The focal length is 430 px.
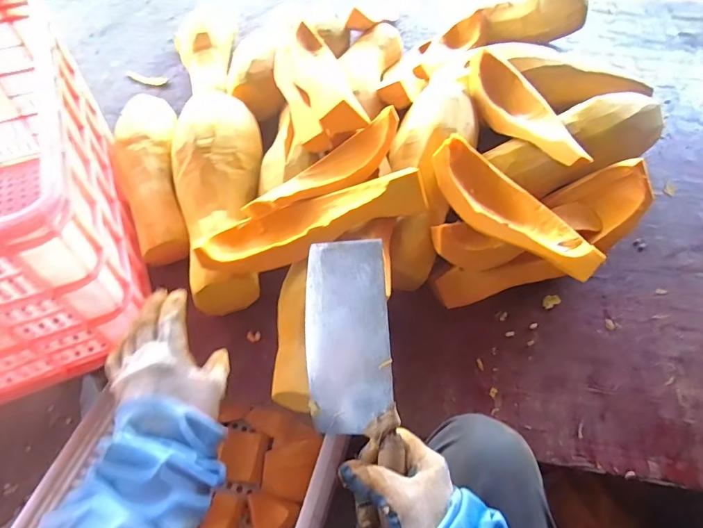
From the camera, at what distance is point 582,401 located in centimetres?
57.2

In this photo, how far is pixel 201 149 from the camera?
665mm

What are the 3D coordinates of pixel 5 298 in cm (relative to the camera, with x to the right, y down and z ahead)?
(-36.6, 3.6, 45.7)

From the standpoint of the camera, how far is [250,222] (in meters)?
0.603

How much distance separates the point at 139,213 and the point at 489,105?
1.938ft

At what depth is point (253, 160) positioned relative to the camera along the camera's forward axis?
71.5cm

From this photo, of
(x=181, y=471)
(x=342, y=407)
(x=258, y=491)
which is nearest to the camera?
(x=181, y=471)

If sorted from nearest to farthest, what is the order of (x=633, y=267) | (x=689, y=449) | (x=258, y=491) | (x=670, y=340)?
(x=689, y=449) → (x=670, y=340) → (x=633, y=267) → (x=258, y=491)

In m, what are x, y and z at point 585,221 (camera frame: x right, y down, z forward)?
(0.363, -0.066, 0.668)

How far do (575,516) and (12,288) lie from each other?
78.5 centimetres

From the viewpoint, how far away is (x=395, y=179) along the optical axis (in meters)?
0.584

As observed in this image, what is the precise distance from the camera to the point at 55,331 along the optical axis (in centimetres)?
52.1

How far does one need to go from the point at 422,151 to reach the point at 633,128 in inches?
13.62

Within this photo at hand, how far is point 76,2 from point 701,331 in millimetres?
1593

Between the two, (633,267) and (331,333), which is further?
(633,267)

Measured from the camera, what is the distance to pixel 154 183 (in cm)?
68.5

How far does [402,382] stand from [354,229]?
0.224 m

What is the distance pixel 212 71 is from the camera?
2.963 feet

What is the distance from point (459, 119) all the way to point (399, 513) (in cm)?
55.2

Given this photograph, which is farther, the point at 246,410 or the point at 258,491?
the point at 246,410

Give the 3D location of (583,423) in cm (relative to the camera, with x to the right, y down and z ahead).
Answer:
(29.9, 20.5, 55.6)

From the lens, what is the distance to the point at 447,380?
59.3 cm

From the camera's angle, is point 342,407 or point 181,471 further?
point 342,407
